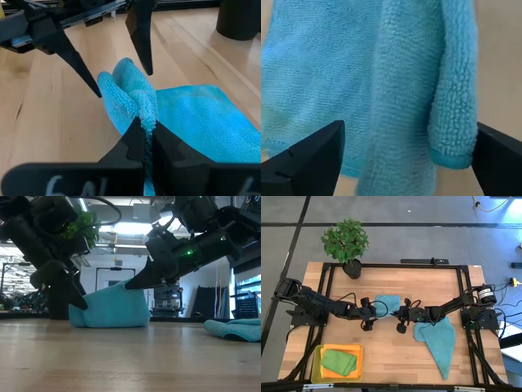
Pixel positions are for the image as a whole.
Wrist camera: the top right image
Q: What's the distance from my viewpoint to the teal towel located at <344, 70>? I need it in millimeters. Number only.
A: 174
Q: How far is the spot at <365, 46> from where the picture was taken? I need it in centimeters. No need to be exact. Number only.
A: 18
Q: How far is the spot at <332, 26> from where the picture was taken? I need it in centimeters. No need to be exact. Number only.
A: 19
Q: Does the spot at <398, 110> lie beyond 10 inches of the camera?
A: No
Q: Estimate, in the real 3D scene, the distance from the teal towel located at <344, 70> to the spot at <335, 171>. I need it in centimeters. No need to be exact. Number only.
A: 10
